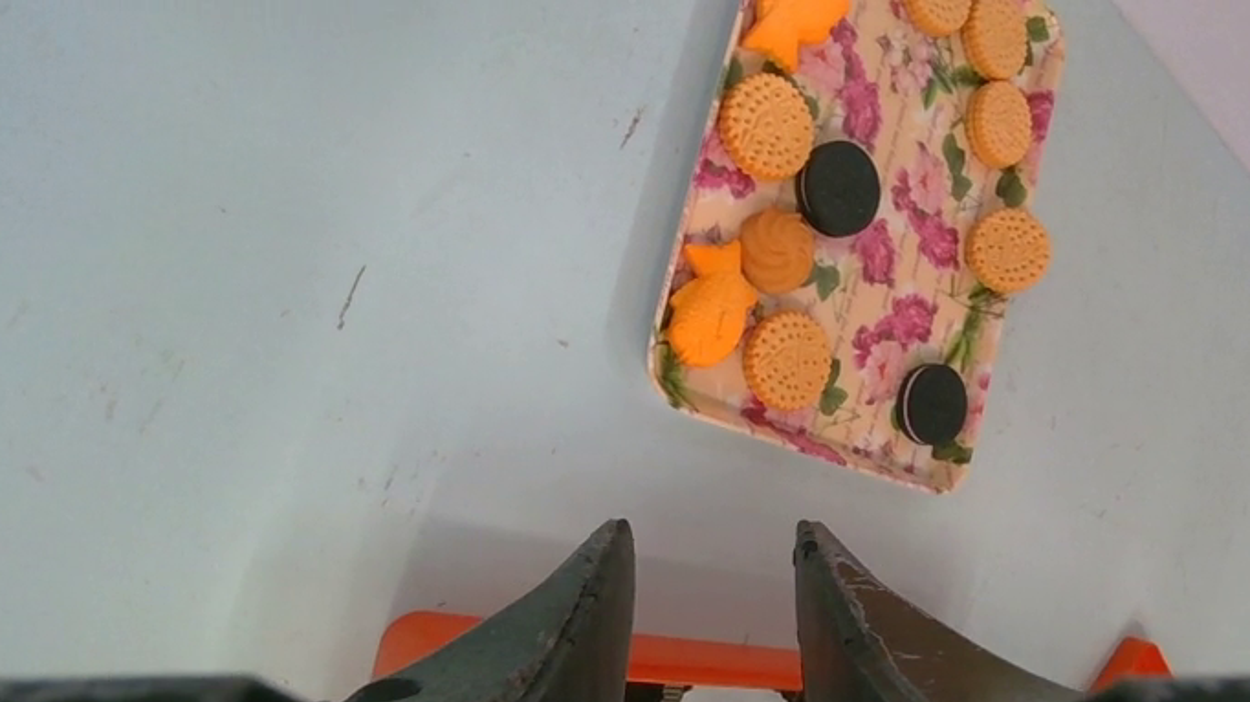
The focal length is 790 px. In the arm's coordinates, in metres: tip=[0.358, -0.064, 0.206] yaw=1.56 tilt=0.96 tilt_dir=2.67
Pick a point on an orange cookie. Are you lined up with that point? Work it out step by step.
Orange cookie: pixel (763, 118)
Going straight down, the gripper lands at: (456, 466)
Offset right in the picture ≈ 0.136 m
Offset up in the picture ≈ 0.155 m
Picture right, in the arm's axes = (cos(yaw), sin(yaw)) = (cos(1.56), sin(1.56)) = (0.011, 1.000)
Picture up, in the arm's axes = (-sin(yaw), cos(yaw)) = (-1.000, 0.011)
Move = offset right × picture right + offset up × picture up = 0.136 × (0.011, 1.000) + 0.155 × (-1.000, 0.011) = (-0.154, 0.138) m
Goal = tip + move = (0.358, -0.064) + (-0.154, 0.138) = (0.204, 0.074) m
Length of the move = √((-0.154)² + 0.138²) = 0.207 m
Lined up (within 0.02 m)? 0.207 ≥ 0.02, so no
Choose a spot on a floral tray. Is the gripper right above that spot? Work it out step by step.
Floral tray: pixel (897, 301)
Going straight down, the gripper lands at: (456, 466)
Offset right in the picture ≈ 0.233 m
Offset up in the picture ≈ 0.079 m
Picture right, in the arm's axes = (cos(yaw), sin(yaw)) = (cos(1.56), sin(1.56)) = (0.011, 1.000)
Picture up, in the arm's axes = (-sin(yaw), cos(yaw)) = (-1.000, 0.011)
Move = offset right × picture right + offset up × picture up = 0.233 × (0.011, 1.000) + 0.079 × (-1.000, 0.011) = (-0.076, 0.234) m
Goal = tip + move = (0.358, -0.064) + (-0.076, 0.234) = (0.282, 0.170) m
Length of the move = √((-0.076)² + 0.234²) = 0.246 m
Lined up (within 0.02 m)? 0.246 ≥ 0.02, so no
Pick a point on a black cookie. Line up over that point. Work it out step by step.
Black cookie: pixel (838, 178)
Going straight down, the gripper lands at: (456, 466)
Offset right in the picture ≈ 0.181 m
Offset up in the picture ≈ 0.134 m
Picture right, in the arm's axes = (cos(yaw), sin(yaw)) = (cos(1.56), sin(1.56)) = (0.011, 1.000)
Picture up, in the arm's axes = (-sin(yaw), cos(yaw)) = (-1.000, 0.011)
Move = offset right × picture right + offset up × picture up = 0.181 × (0.011, 1.000) + 0.134 × (-1.000, 0.011) = (-0.132, 0.182) m
Goal = tip + move = (0.358, -0.064) + (-0.132, 0.182) = (0.226, 0.118) m
Length of the move = √((-0.132)² + 0.182²) = 0.225 m
Lined up before the move (within 0.02 m)? 0.225 ≥ 0.02, so no
